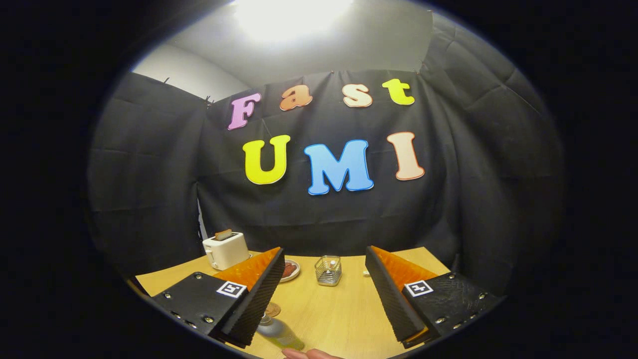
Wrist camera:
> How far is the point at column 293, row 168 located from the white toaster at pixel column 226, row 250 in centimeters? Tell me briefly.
Approximately 56.4 centimeters.
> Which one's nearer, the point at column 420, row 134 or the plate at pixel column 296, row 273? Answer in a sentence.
The nearer one is the plate at pixel column 296, row 273.
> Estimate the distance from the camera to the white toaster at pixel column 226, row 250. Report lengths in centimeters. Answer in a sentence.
I'd estimate 52.9 centimeters.
